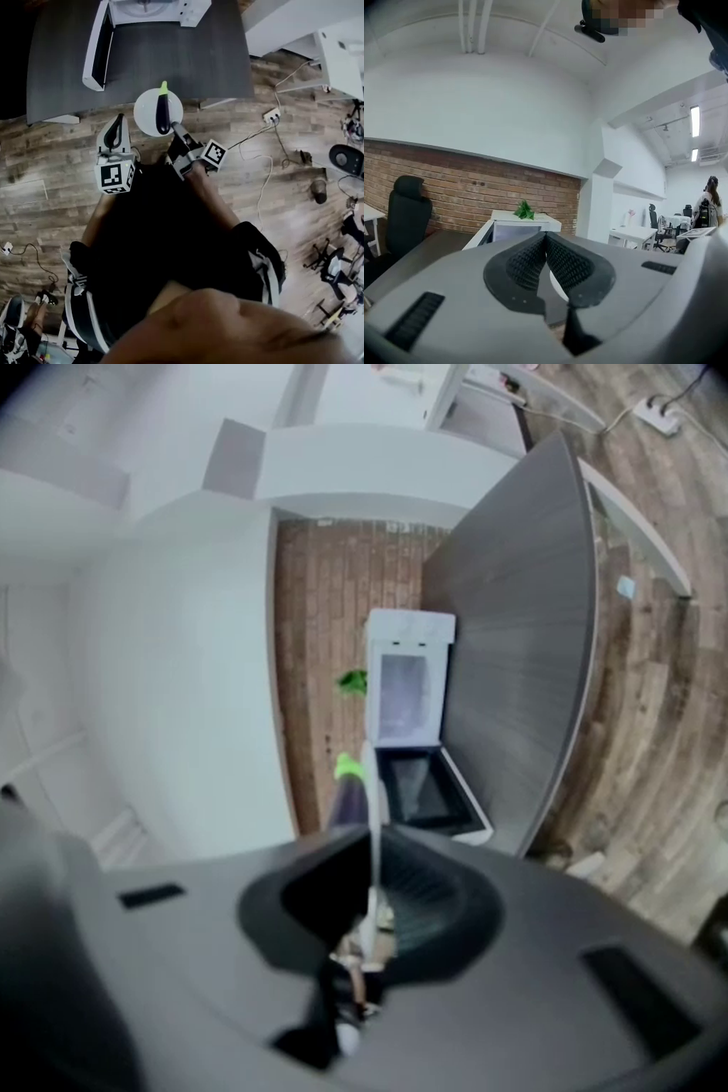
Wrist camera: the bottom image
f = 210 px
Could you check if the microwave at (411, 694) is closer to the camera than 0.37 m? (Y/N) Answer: N
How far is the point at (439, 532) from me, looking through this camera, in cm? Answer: about 73.9 cm
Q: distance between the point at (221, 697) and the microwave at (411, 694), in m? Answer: about 0.841 m
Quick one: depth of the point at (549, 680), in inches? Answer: about 10.2 in
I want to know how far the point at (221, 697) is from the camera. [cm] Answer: about 86.5 cm
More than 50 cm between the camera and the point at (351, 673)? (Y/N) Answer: Y
